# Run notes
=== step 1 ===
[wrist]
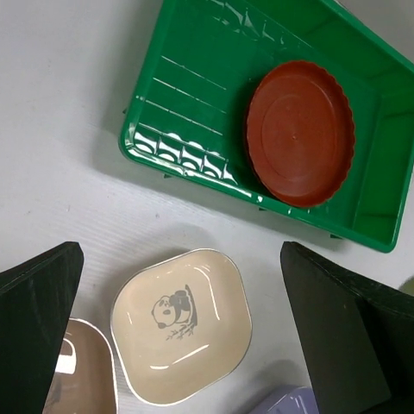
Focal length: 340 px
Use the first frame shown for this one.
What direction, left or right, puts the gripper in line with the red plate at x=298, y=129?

Right

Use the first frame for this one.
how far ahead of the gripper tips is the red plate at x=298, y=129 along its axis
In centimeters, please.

26.2cm

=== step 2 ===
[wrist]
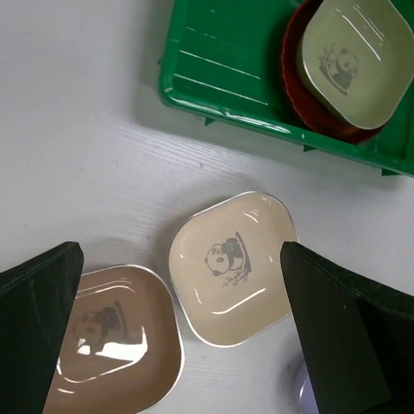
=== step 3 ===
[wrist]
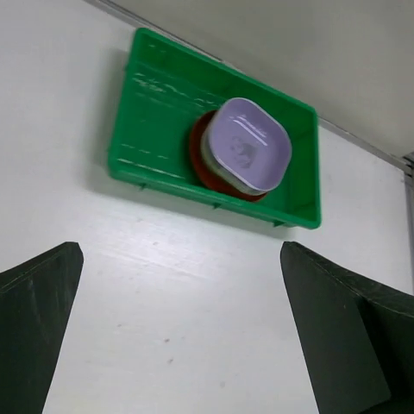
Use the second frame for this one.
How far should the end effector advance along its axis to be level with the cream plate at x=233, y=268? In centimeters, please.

10.5cm

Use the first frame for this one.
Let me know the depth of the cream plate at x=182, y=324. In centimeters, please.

37.0cm

